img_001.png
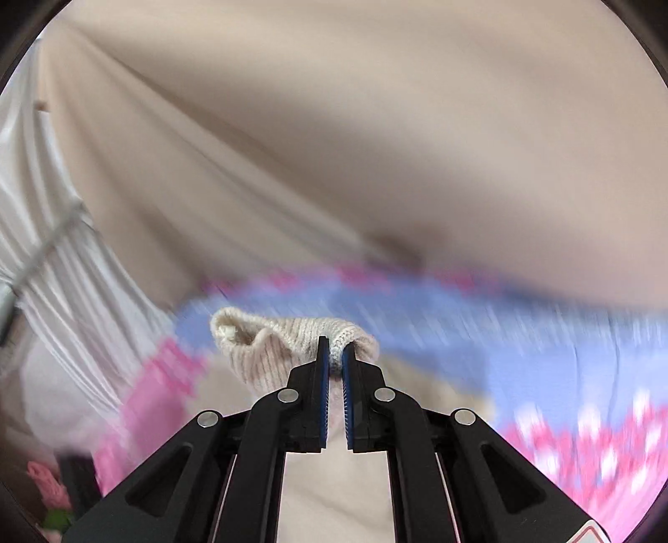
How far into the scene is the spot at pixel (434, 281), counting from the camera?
370 mm
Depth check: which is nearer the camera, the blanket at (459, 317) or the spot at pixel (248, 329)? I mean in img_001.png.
the spot at pixel (248, 329)
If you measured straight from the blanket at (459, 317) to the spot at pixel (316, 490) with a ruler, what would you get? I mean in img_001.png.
277 mm
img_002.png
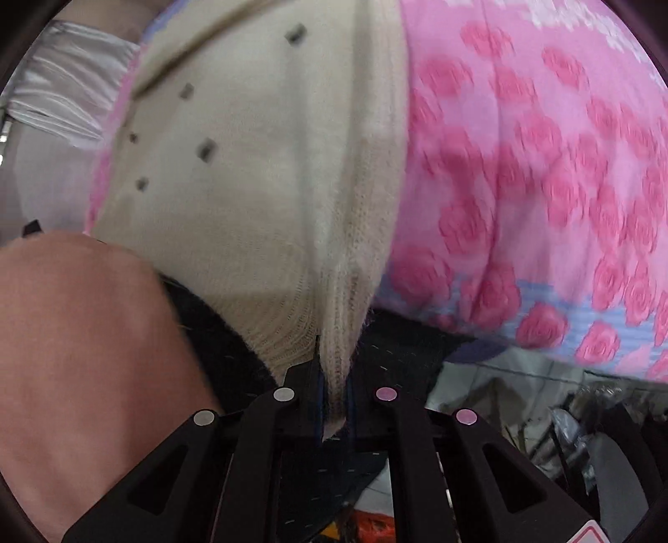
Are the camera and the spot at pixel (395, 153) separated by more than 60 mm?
yes
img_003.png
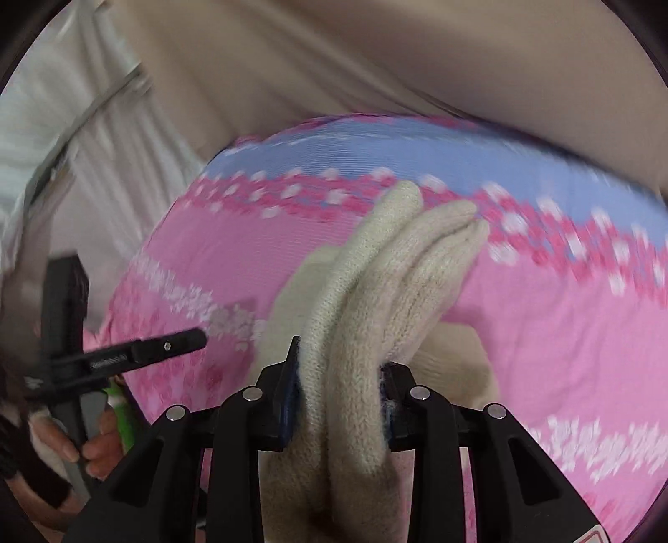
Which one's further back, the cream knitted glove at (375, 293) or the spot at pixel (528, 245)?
the spot at pixel (528, 245)
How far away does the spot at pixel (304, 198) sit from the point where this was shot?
439 mm
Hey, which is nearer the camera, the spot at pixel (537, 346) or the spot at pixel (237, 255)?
the spot at pixel (537, 346)
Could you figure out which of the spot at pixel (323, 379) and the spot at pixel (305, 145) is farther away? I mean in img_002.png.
the spot at pixel (305, 145)
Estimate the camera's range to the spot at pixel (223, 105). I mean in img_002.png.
137 mm
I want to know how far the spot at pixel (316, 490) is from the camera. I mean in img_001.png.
197 mm
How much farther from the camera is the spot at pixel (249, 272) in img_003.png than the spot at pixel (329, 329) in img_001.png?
271 mm
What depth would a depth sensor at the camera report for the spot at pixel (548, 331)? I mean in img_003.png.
211 mm
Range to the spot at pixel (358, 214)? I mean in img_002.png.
97 mm
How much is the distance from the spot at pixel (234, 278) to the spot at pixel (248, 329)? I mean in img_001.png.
404 mm
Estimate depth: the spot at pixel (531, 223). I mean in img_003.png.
268 mm
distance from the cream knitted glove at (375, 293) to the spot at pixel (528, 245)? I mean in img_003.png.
286 mm
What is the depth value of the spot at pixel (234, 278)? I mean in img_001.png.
524 mm
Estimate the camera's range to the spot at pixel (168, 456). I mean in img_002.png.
46 mm
